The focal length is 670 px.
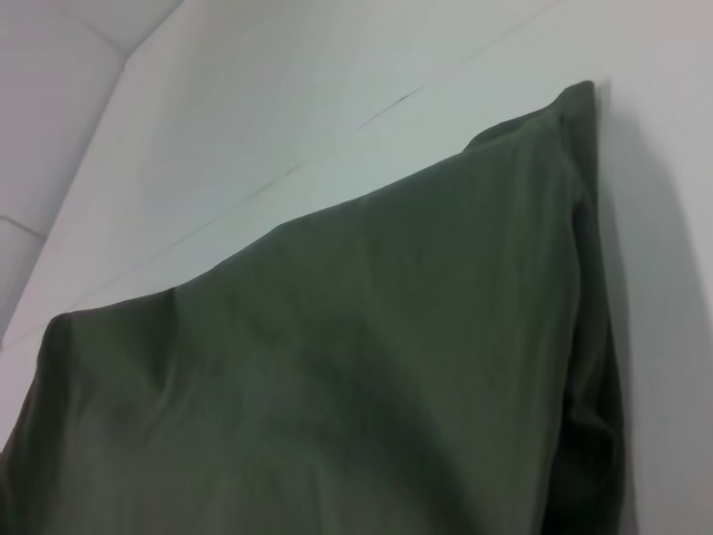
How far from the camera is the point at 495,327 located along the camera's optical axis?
28.3cm

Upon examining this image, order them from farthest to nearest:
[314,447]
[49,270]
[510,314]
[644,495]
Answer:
1. [49,270]
2. [314,447]
3. [510,314]
4. [644,495]

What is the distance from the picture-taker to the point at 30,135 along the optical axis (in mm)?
1051

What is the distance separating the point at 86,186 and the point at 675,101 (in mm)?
888

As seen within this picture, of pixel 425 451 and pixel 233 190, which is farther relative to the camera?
pixel 233 190

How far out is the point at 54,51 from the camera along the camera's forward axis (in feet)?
3.679

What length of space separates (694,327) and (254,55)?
0.595 metres

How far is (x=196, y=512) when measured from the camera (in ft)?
1.202

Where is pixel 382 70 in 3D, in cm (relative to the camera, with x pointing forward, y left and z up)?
(48.9, -1.4, 14.5)

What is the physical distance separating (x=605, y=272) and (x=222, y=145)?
18.33 inches

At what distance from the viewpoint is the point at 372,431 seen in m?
0.305

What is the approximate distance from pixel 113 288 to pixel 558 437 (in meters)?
0.536

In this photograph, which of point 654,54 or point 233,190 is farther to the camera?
point 233,190

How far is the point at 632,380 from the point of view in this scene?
9.41 inches

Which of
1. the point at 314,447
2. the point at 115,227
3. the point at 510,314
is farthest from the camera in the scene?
the point at 115,227

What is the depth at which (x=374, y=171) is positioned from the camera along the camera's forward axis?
423mm

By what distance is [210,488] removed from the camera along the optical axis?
366mm

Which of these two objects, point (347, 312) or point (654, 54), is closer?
point (654, 54)

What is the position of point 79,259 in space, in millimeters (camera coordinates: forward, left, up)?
(822, 342, 14)

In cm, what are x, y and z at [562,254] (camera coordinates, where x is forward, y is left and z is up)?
(27.4, -8.0, 0.7)

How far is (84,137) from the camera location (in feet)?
3.674

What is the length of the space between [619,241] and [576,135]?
63 mm

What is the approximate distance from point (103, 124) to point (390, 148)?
0.841 m
